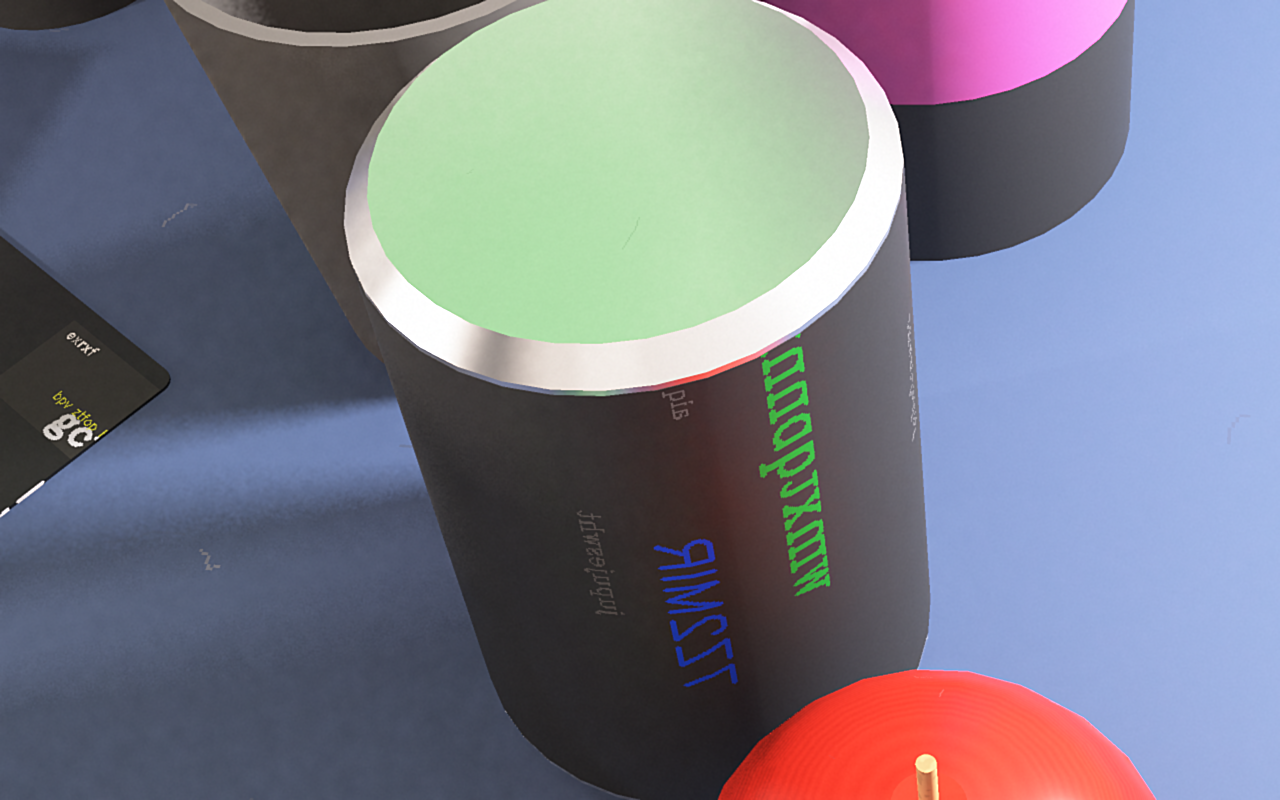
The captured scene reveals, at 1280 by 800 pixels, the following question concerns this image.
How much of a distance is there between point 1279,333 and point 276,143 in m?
0.178

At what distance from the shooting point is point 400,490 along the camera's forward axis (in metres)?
0.408

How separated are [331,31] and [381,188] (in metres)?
0.131

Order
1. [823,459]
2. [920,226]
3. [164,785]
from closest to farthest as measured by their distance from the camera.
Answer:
[823,459] < [164,785] < [920,226]

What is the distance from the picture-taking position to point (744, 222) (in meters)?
0.286

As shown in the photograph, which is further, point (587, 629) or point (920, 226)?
point (920, 226)

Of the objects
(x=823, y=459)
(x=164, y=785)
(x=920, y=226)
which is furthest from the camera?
(x=920, y=226)

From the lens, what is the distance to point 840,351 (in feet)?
0.948

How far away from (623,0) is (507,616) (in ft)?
0.293

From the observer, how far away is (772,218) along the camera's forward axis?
286 mm

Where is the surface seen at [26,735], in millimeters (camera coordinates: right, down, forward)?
(-103, 57, 385)

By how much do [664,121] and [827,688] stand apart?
9.2 cm

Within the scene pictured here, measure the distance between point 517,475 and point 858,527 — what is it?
52 mm

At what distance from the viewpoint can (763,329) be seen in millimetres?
278

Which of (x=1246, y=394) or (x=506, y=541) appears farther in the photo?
(x=1246, y=394)

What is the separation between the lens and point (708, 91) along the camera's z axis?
0.302 m

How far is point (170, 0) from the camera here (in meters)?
0.355

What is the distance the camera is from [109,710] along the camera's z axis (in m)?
0.386

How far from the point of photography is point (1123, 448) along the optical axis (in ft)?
1.290

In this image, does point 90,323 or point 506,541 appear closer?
point 506,541

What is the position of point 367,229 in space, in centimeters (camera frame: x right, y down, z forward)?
(-3.5, -2.2, 29.6)

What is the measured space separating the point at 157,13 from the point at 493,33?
209 mm

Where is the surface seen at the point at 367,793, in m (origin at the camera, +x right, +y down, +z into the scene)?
(-0.044, 0.064, 0.369)
